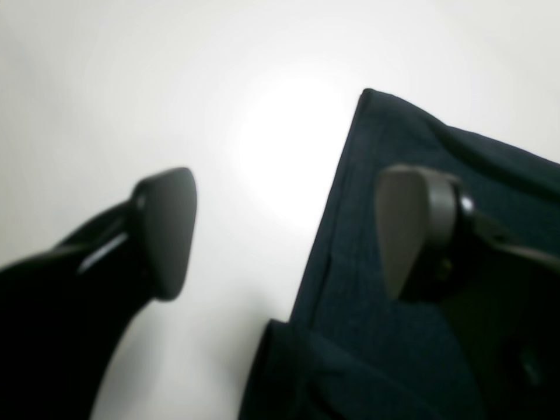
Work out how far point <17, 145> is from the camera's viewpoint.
The range from the camera to point <17, 145> is 0.207 m.

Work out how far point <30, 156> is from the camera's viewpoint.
The range from the camera to point <30, 156> is 0.207 m.

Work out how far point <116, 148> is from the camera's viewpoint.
The range from the camera to point <116, 148> is 0.214 m.

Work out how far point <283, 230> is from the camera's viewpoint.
The range from the camera to point <283, 230> is 0.213 m.

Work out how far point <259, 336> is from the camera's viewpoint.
The range from the camera to point <259, 336> is 0.196 m.

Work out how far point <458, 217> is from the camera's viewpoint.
The range from the camera to point <458, 217> is 0.072 m.

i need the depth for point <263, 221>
The estimated depth of point <263, 221> from the camera is 0.213 m.

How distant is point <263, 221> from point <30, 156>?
As the crow flies, point <30, 156> to point <263, 221> is 0.154 m.

